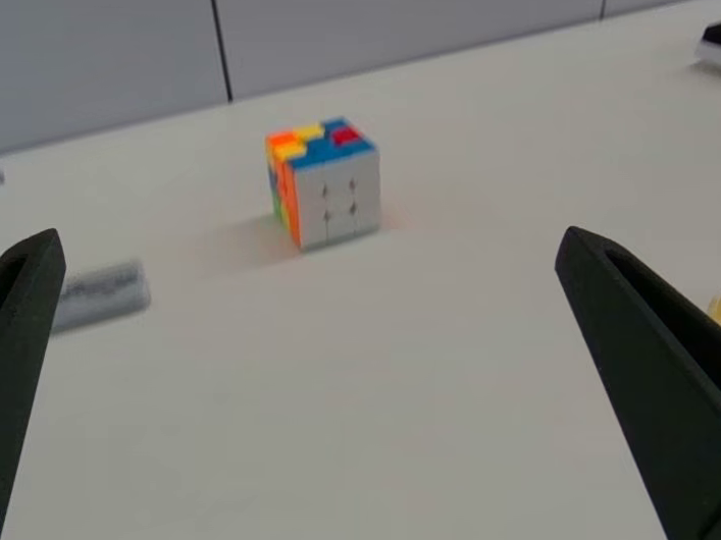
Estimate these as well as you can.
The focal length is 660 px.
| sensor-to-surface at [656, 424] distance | 10cm |
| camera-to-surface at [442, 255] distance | 40cm |
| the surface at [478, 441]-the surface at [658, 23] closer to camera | the surface at [478, 441] |
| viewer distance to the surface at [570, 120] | 54cm |
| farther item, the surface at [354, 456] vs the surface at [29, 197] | the surface at [29, 197] |
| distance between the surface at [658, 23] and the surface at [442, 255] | 46cm |
